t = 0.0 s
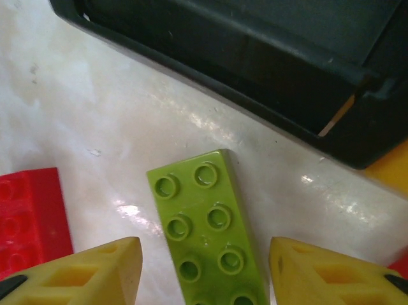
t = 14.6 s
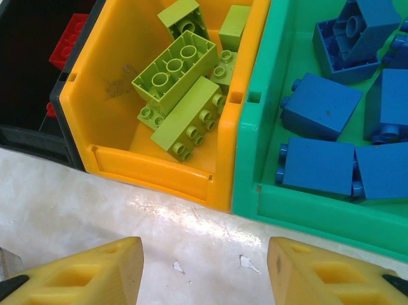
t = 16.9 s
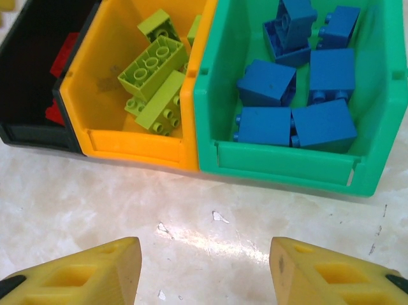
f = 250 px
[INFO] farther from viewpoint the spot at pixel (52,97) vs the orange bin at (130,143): the spot at pixel (52,97)
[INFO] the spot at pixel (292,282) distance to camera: 0.072 metres
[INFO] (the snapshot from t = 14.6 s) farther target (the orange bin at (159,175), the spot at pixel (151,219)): the spot at pixel (151,219)
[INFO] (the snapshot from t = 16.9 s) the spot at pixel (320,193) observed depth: 0.196 metres
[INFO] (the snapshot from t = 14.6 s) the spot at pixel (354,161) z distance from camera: 0.149 metres
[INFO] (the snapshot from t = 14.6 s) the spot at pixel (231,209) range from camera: 0.158 metres
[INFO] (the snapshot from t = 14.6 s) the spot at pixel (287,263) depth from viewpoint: 0.074 metres
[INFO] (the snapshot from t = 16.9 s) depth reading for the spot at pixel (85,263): 0.070 metres
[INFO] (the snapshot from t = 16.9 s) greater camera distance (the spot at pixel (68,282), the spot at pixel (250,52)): the spot at pixel (250,52)
